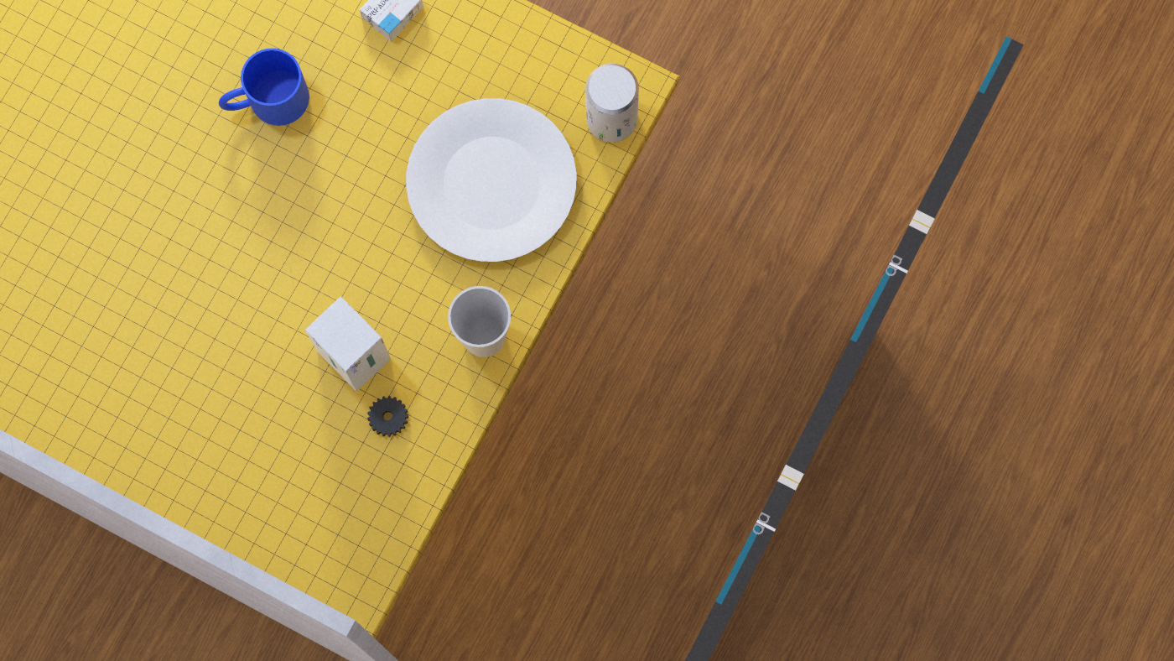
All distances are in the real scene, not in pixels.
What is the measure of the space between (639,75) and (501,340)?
420 mm

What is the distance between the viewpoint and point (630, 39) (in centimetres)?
368.5

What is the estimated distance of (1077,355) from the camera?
3.558 m

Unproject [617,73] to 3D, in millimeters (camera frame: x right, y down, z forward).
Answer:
(38, -318, 2762)

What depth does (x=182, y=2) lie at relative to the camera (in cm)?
291.8

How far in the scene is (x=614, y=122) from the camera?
2.784 metres

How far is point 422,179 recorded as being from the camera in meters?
2.846

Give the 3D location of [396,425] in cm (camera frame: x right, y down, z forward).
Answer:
(-23.7, 11.8, 277.7)

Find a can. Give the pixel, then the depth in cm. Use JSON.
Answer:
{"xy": [611, 102], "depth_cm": 275.3}

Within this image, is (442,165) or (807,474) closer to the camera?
(442,165)

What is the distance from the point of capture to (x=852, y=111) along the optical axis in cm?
365.4

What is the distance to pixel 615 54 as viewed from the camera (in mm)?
2897

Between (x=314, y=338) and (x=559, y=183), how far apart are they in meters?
0.385

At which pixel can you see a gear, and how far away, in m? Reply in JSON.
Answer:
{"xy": [384, 408], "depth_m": 2.782}

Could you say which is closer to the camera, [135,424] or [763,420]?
[135,424]

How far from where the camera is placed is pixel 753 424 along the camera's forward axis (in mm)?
3536

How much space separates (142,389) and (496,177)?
1.708 ft

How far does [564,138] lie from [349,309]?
0.373m
